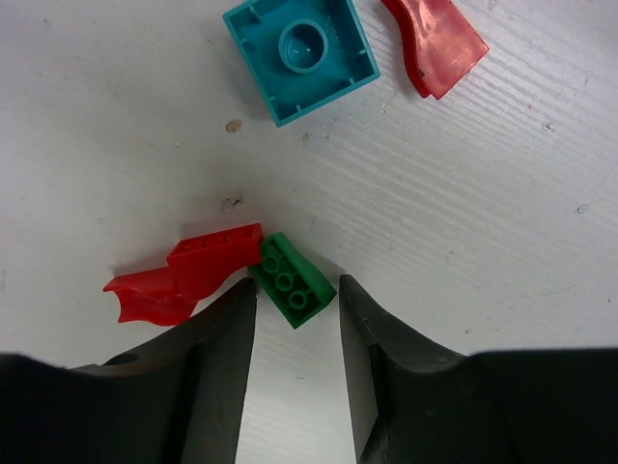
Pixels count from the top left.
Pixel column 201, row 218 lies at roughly 14.1 centimetres from the camera.
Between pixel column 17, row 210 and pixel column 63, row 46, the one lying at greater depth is pixel column 17, row 210.
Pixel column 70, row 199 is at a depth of 13.9 centimetres.
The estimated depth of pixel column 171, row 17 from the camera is 11.7 centimetres.
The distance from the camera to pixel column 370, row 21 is 11.7 centimetres.
